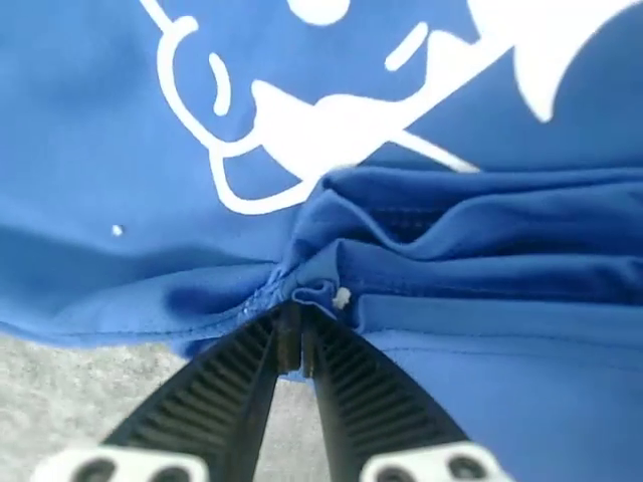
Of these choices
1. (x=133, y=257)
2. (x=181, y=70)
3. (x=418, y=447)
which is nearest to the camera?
(x=418, y=447)

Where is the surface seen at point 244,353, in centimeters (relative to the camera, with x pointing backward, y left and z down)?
(-10.6, 2.0, 2.6)

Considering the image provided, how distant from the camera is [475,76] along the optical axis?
3.75 inches

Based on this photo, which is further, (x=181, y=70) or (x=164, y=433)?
(x=181, y=70)

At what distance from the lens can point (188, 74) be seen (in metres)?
0.102

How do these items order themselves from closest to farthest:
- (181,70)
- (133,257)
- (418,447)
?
(418,447), (181,70), (133,257)

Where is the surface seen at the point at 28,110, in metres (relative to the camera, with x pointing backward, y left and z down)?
(-0.103, 0.069, -0.030)

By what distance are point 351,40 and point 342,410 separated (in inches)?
2.95

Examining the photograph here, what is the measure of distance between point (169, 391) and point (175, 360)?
0.201ft

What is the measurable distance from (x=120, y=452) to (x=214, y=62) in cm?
7.9

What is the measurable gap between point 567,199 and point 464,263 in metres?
0.027

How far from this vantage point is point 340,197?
107 millimetres

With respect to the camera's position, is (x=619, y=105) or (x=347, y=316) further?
(x=347, y=316)

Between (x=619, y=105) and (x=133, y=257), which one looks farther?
(x=133, y=257)

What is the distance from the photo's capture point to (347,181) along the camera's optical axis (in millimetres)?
106

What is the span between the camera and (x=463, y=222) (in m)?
0.105

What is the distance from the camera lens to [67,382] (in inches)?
6.18

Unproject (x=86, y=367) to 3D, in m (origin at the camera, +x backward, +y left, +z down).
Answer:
(-0.153, 0.082, 0.042)

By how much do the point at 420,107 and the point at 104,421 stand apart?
15.5cm

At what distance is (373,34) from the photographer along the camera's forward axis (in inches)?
3.63

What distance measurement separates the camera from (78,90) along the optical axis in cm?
10.1

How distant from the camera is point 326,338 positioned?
114 mm
